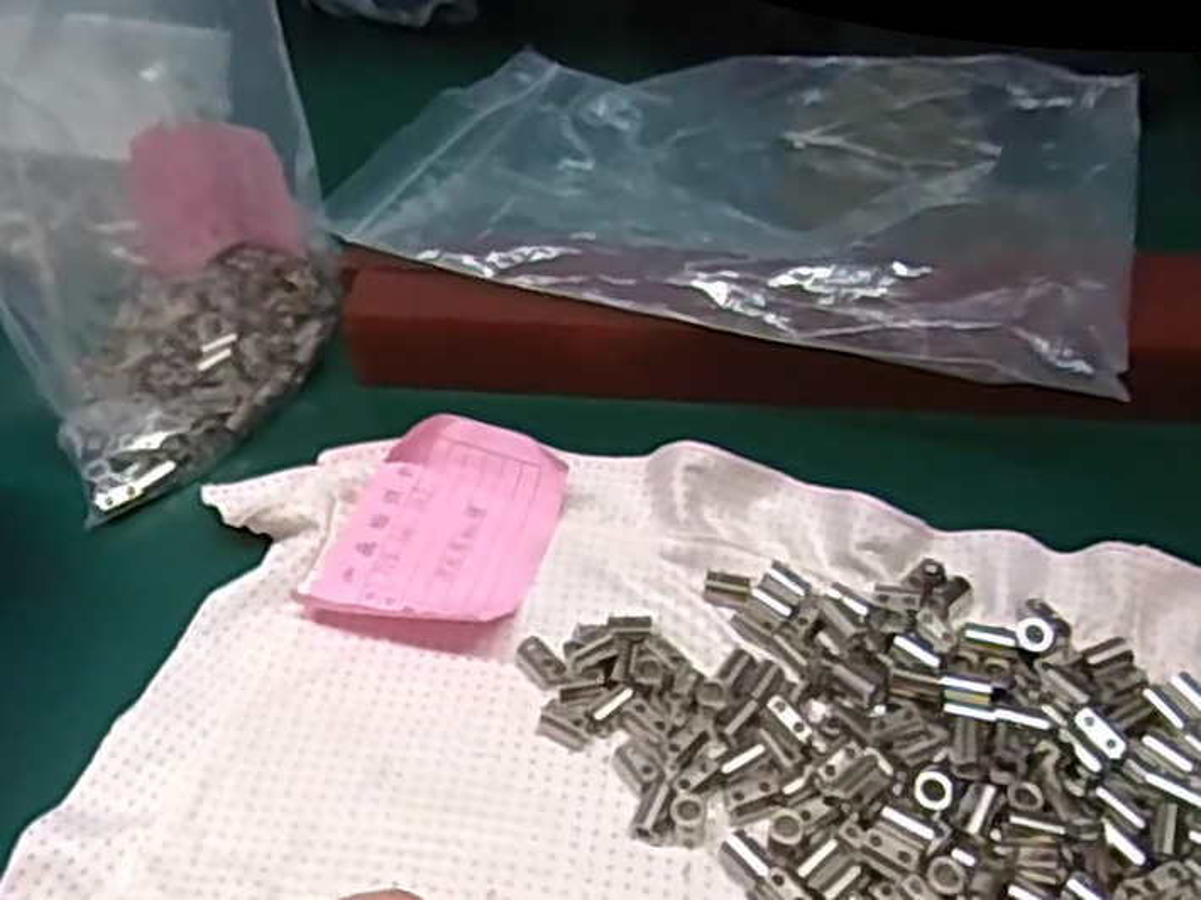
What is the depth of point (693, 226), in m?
0.443
